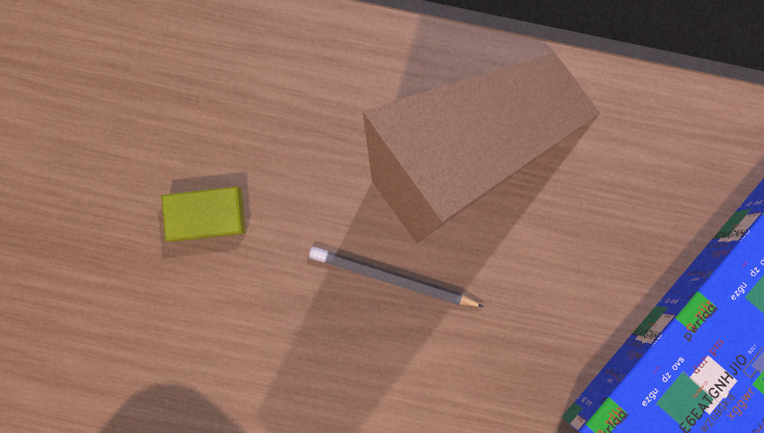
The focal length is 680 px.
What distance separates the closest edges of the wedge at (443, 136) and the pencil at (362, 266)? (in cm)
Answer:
Around 1.9 cm
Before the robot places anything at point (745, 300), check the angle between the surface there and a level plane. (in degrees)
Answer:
Around 0°
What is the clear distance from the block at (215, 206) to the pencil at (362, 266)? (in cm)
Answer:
Around 3.9 cm
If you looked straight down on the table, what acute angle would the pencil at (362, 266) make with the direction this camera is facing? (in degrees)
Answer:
Around 70°
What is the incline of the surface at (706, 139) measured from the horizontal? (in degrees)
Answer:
Around 0°
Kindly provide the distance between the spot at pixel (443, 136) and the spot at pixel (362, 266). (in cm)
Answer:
Around 15.0 cm
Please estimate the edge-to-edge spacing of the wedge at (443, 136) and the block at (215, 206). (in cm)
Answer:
Around 7.6 cm
